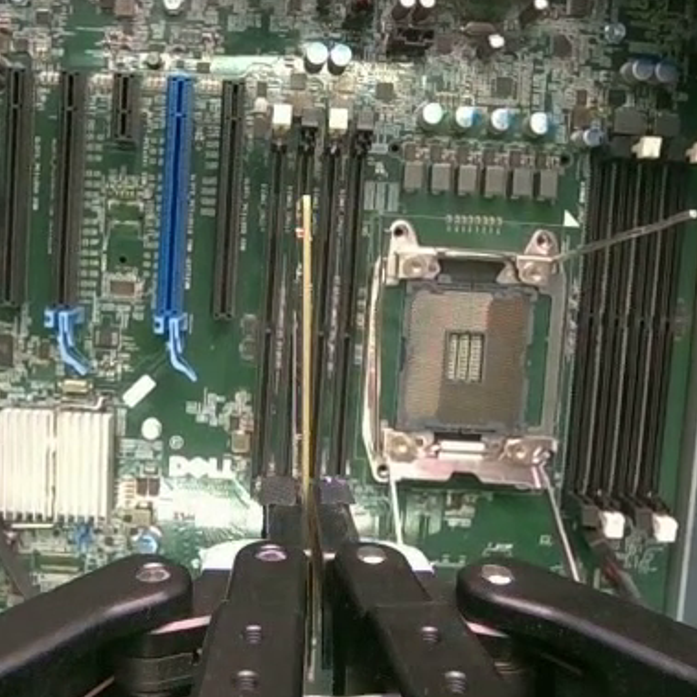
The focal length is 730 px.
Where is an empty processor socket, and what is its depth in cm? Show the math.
Pixel: (462, 361)
Edge pixels: (459, 428), (470, 285)
Size in the image = sqrt((470 - 459)^2 + (428 - 285)^2) = 143 px
Actual size: about 5.7 cm
Depth = focal length * actual size / size in the image = 730 * 5.7 / 143 = 29.1 cm
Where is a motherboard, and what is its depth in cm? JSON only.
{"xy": [131, 232], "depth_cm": 28.2}
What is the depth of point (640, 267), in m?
0.280
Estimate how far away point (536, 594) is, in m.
0.096
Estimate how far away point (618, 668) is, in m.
0.085
